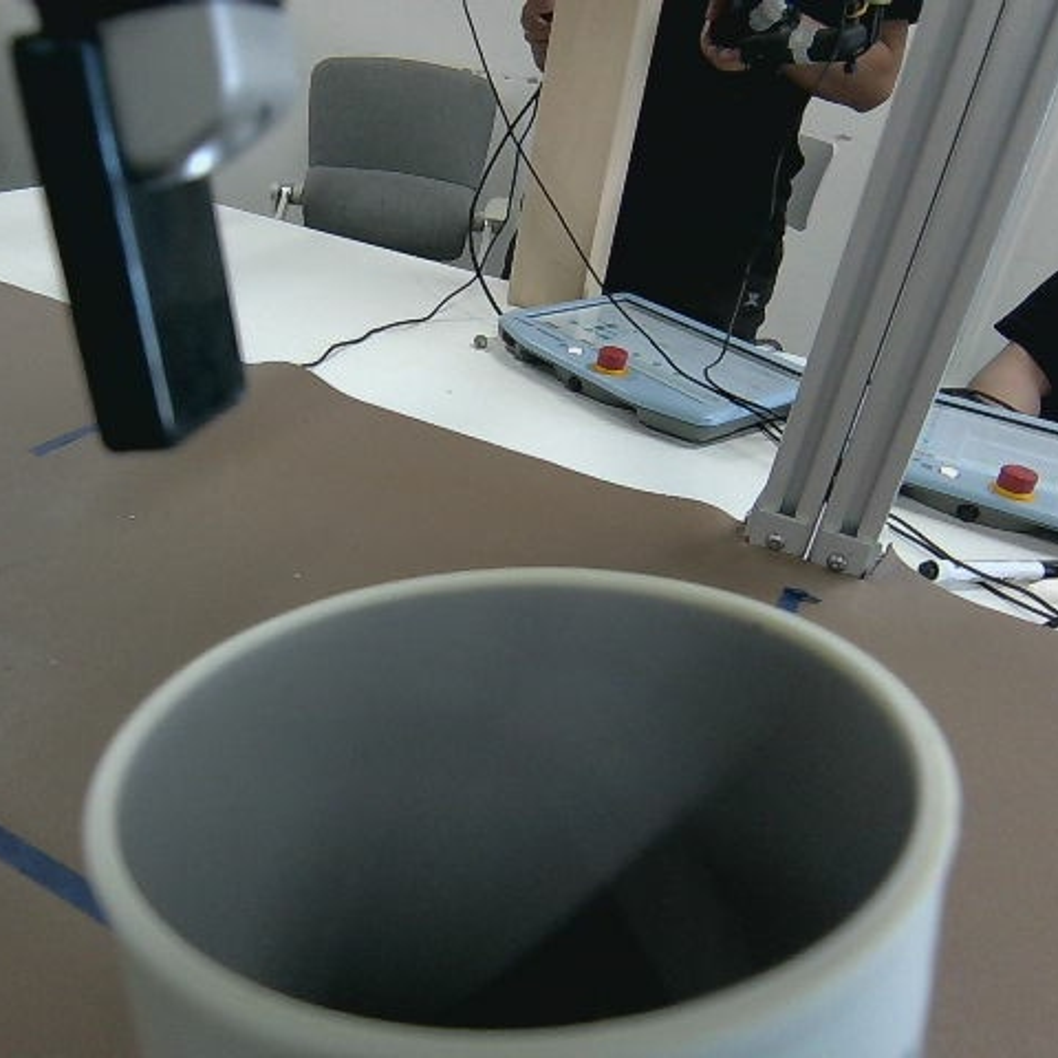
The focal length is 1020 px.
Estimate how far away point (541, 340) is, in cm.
105.2
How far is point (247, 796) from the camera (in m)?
0.115
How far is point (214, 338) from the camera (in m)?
0.255
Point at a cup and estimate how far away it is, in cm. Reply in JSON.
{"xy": [499, 814], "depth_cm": 13.9}
